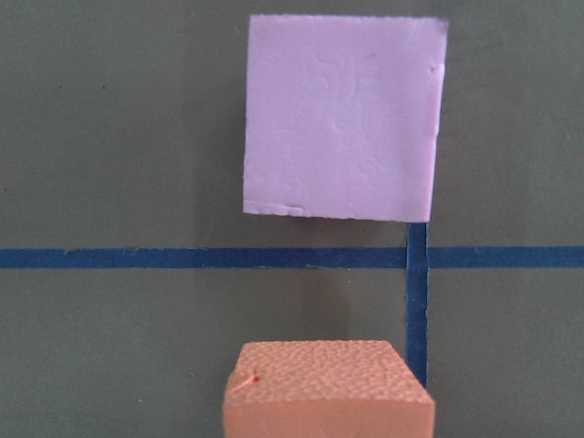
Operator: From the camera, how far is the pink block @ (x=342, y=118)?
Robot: 13.2cm
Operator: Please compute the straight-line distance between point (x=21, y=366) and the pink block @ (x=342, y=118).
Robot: 19.9cm
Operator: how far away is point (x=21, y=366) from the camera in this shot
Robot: 21.0cm
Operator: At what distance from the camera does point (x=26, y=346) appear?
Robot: 20.9cm
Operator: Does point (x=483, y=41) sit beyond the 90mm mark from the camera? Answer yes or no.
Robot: yes
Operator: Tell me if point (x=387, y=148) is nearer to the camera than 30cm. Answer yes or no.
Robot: yes
